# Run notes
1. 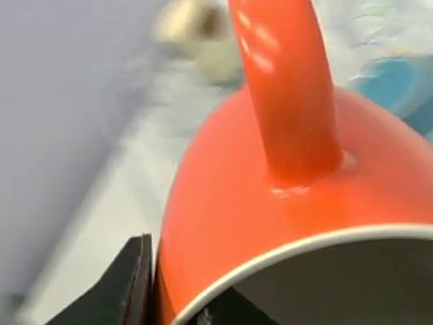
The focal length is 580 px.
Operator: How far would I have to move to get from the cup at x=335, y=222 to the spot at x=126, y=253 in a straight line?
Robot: 2.1 in
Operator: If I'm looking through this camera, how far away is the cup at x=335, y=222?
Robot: 3.5 in
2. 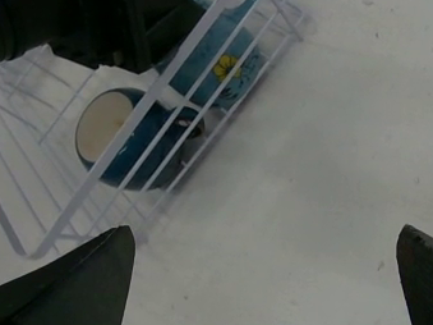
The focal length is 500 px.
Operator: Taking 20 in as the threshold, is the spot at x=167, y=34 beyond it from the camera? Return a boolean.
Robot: false
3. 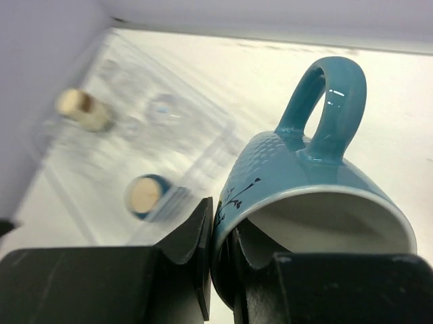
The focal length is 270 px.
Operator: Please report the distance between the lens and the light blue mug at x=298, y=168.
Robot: 4.3 in
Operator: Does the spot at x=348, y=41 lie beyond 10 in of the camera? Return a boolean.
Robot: true
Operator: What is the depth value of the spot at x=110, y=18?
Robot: 30.4 in
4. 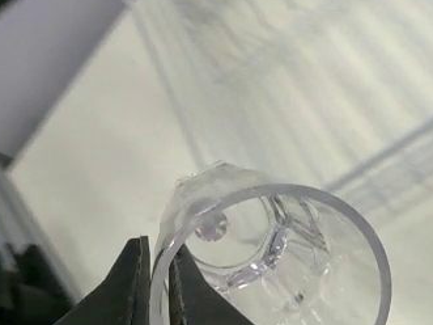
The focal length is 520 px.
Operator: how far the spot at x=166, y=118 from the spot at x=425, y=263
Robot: 12.0 in
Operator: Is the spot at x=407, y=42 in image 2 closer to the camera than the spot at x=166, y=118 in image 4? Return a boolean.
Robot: true
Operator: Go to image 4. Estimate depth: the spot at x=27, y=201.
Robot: 25.8 in
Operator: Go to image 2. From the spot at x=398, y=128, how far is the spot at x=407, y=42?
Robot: 2.8 in
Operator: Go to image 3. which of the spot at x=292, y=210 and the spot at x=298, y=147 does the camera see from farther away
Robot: the spot at x=292, y=210
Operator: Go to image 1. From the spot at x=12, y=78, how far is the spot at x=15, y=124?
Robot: 2.4 in
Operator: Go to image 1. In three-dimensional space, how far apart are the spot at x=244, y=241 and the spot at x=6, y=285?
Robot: 30.4 in
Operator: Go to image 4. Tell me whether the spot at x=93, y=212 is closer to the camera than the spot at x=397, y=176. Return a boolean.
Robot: false
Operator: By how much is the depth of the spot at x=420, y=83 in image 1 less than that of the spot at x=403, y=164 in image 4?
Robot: 2.6 in
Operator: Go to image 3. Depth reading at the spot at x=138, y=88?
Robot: 25.7 in
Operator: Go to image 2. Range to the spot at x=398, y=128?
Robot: 14.2 in
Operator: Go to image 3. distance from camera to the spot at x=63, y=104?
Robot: 22.0 in
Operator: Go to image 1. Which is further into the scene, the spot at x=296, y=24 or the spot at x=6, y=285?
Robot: the spot at x=6, y=285
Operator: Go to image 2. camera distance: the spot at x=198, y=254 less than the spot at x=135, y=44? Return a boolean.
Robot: false
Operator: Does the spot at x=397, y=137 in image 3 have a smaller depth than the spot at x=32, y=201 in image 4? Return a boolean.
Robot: true
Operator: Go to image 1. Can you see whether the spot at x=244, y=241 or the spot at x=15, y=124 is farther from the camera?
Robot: the spot at x=15, y=124
